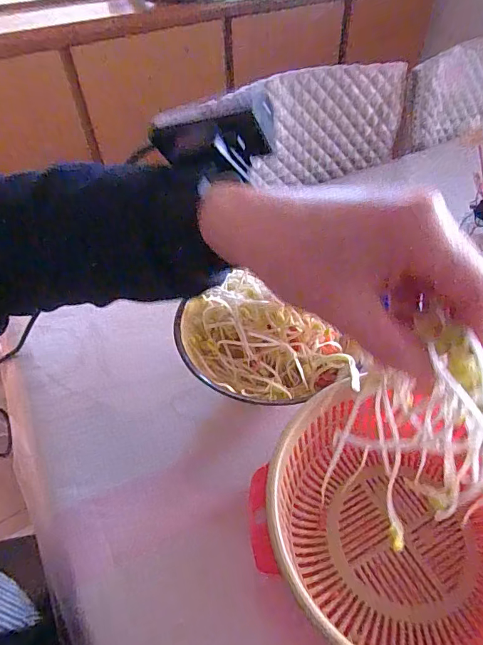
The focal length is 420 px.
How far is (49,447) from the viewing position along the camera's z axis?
417mm

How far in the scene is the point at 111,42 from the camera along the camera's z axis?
1.113m

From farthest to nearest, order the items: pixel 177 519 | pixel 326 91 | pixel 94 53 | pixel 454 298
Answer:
pixel 94 53 → pixel 326 91 → pixel 177 519 → pixel 454 298

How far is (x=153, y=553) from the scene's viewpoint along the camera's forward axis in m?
0.342

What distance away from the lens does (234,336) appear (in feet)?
1.332

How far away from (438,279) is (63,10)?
1.447 metres

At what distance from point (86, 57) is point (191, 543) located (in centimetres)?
116.1

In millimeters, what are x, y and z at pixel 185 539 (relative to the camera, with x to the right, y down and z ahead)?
(-46, 182, 350)

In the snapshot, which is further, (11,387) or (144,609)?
(11,387)

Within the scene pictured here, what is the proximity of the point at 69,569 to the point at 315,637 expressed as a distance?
198mm

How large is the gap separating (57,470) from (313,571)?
24.5 centimetres

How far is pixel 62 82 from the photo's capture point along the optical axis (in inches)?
42.34

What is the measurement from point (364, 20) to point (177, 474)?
5.719 feet

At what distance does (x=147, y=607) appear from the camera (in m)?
0.318

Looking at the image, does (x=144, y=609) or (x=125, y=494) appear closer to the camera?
(x=144, y=609)

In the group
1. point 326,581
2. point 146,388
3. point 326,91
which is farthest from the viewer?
point 326,91

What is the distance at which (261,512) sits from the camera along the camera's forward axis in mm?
281

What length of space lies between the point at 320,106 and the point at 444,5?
120.1 centimetres

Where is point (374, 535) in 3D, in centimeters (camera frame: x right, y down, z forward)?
(10.7, 17.1, 32.5)

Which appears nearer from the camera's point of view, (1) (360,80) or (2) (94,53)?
(1) (360,80)

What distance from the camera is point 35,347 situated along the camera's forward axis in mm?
500

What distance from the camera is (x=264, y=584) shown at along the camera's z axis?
0.331 m

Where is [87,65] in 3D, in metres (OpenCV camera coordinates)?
(-0.375, -0.626, 1.098)
